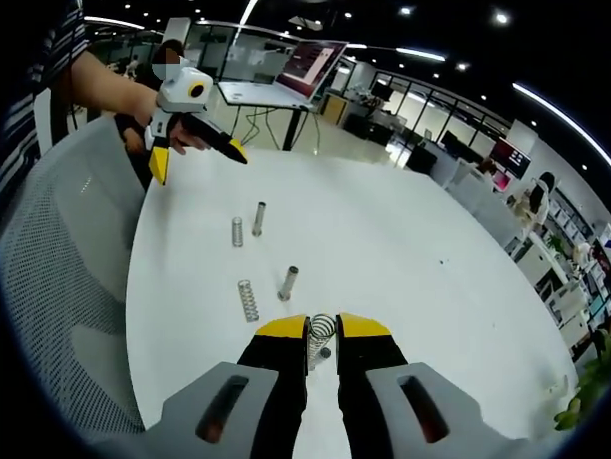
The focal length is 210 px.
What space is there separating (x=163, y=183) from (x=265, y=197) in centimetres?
23.6

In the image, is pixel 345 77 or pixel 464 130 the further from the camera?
pixel 345 77

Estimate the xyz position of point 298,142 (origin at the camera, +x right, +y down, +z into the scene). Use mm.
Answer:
(-114, -1301, 2985)

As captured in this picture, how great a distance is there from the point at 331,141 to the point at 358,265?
358.9 centimetres

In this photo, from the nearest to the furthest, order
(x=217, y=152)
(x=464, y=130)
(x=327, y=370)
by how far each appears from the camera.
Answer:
(x=327, y=370) → (x=217, y=152) → (x=464, y=130)

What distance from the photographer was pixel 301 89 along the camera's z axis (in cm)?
58.2

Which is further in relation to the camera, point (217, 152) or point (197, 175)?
point (217, 152)

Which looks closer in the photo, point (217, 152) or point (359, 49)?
point (217, 152)

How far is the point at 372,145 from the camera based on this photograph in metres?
4.246

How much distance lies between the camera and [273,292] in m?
0.263

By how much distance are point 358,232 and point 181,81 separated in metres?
0.410

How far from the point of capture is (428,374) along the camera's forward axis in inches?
1.94

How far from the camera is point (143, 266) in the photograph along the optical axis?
22.0cm

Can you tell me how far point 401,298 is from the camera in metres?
0.313

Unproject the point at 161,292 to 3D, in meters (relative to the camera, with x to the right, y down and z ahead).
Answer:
(-0.177, 0.078, 0.207)

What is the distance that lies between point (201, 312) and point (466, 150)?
515.1 centimetres

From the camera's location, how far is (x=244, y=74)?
3866mm

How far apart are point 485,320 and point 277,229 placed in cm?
49.5

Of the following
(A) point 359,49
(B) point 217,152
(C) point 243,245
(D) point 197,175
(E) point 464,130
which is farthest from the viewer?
(A) point 359,49

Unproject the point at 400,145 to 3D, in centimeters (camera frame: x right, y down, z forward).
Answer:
(233.0, -207.3, 455.7)

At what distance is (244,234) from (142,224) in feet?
0.583

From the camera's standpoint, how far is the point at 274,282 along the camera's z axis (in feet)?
0.903

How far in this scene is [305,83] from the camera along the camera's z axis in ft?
1.867
